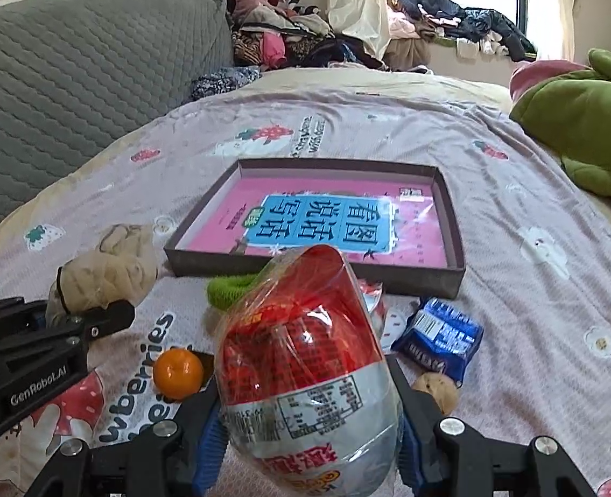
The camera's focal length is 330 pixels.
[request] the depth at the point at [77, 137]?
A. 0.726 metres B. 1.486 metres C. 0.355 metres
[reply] A.
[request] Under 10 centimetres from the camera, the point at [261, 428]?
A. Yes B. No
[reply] A.
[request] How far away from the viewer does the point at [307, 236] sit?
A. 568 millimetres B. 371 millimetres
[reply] B.
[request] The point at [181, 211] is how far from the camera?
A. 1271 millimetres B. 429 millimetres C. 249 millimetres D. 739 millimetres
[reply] B.
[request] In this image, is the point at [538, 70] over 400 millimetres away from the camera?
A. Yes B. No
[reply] A.
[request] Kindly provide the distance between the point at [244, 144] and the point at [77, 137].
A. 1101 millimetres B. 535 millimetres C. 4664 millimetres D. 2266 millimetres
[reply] B.
